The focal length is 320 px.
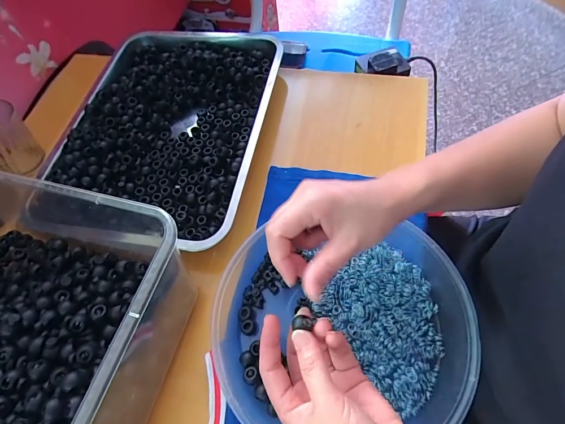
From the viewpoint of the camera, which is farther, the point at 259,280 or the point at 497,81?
the point at 497,81

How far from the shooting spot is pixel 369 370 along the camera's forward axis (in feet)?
0.96

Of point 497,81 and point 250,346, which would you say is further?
point 497,81

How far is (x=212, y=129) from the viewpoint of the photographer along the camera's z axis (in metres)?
0.46

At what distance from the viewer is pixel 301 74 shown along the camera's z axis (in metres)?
0.52

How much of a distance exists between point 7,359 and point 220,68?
43.2 cm

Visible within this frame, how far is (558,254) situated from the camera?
180 mm

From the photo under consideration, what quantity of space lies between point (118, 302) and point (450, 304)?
0.32m

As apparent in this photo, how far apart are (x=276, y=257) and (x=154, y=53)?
51.5 centimetres

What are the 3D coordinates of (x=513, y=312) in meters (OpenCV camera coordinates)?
(0.151, 0.066, 0.212)

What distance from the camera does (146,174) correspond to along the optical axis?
0.44 meters

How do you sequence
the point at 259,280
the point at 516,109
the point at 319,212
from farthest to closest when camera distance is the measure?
the point at 516,109, the point at 259,280, the point at 319,212

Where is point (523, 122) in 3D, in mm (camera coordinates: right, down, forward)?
(233, -86, 313)

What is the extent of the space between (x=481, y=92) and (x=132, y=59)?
1337 mm

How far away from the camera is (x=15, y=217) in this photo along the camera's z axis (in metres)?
0.43

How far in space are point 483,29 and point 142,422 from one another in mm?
2290

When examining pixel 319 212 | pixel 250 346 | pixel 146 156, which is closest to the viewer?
pixel 319 212

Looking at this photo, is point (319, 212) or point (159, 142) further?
point (159, 142)

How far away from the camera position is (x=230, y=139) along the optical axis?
444mm

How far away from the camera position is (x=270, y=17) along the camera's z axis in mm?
1440

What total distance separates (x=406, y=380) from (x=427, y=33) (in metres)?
1.92

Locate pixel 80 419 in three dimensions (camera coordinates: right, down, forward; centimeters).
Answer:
(-11.4, 11.7, 18.2)

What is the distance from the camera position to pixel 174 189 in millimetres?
419
